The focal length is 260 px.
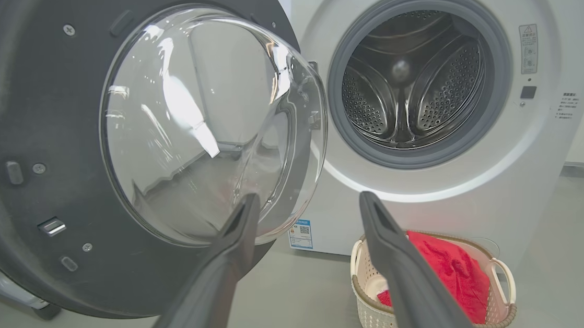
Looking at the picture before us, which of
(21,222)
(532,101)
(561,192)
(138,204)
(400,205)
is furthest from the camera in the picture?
(561,192)

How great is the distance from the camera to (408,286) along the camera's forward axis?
0.062 meters

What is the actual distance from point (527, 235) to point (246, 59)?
25.56 inches

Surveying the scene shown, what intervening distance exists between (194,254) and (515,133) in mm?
568

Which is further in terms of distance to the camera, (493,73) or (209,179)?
(493,73)

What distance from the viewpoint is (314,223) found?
643 mm

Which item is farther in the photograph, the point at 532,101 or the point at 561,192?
the point at 561,192

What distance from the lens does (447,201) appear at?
51.4 centimetres

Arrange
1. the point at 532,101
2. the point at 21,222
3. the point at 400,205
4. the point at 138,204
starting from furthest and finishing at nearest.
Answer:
the point at 400,205
the point at 532,101
the point at 138,204
the point at 21,222

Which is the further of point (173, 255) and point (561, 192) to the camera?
point (561, 192)

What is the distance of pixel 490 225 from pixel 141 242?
2.063ft

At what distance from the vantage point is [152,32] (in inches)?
8.94

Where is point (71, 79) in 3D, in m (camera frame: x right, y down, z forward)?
(-0.158, -0.061, 0.188)

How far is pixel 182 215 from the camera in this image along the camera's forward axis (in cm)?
26.7

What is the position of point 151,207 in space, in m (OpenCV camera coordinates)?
(-0.131, 0.041, 0.244)

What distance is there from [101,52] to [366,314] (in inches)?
19.86

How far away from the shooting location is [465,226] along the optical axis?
52.7cm

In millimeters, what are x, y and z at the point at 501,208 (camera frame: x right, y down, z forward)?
(430, 91, 490)

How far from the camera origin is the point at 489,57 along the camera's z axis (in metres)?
0.412

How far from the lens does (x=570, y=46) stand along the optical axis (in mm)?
356

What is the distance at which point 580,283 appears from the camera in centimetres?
53.8

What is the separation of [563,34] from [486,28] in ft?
0.362

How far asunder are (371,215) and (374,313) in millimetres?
417
